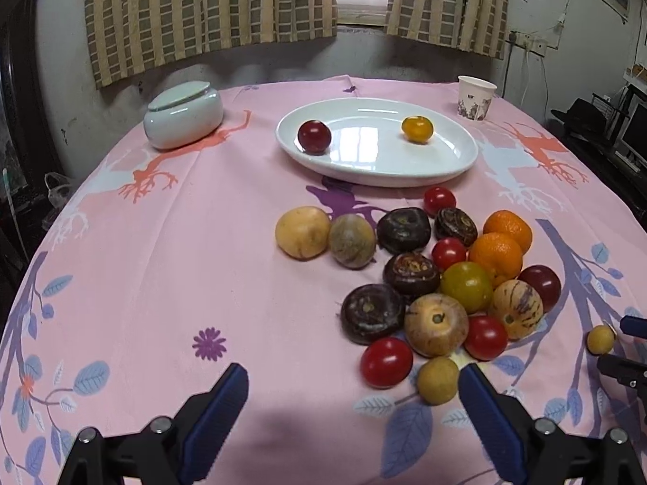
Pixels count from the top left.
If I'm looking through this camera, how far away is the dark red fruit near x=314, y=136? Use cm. 30.2
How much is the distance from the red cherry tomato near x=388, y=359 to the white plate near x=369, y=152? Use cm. 27.3
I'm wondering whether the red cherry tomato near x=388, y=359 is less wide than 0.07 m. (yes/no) Yes
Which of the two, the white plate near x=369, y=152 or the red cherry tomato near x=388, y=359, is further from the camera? white plate
